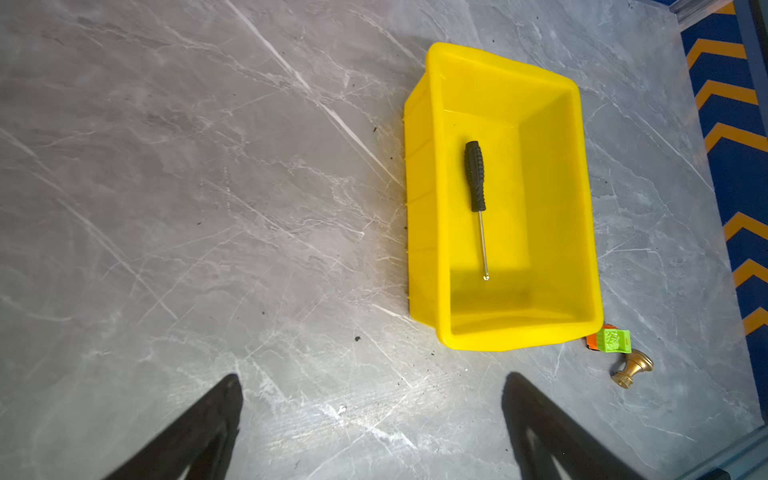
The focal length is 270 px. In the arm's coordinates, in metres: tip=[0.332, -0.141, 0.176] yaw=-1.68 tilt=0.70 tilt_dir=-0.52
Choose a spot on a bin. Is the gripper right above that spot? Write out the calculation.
Bin: at (494, 101)
Where the gripper would land: (321, 323)
Error right in the image ≈ 0.175 m
Error up in the image ≈ 0.220 m
Image right, in the arm's axes = (cos(yaw), sin(yaw)) = (cos(-1.68), sin(-1.68)) = (-0.109, -0.994)
Image up, in the arm's axes = (-sin(yaw), cos(yaw)) = (0.994, -0.109)
Move = error right × image right + error up × image up = 0.175 × (-0.109, -0.994) + 0.220 × (0.994, -0.109) = (0.200, -0.198) m
Target = tip + move = (0.332, -0.141) + (0.200, -0.198) = (0.532, -0.339) m
Length of the move = √(0.200² + (-0.198)²) = 0.281 m
Lined up (within 0.02 m)? 0.281 ≥ 0.02, so no
